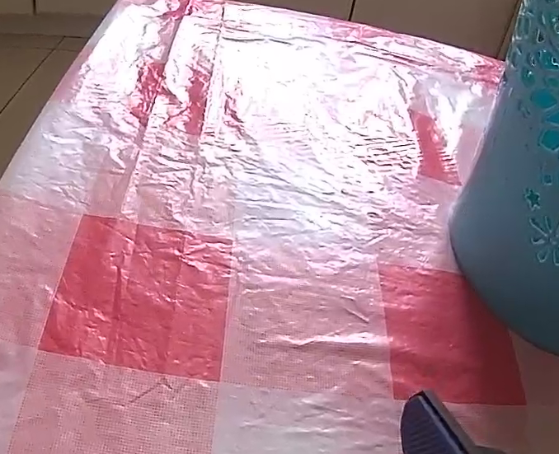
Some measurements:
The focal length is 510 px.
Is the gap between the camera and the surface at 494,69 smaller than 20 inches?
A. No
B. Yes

B

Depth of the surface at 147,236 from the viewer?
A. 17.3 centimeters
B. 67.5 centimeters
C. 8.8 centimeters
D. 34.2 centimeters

A

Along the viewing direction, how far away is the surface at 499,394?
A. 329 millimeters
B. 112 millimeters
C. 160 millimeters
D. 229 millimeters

C

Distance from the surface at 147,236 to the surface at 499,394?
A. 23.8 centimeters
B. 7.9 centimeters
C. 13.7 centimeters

C

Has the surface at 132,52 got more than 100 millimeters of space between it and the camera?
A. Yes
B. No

A

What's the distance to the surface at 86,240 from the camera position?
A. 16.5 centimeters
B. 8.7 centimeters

A

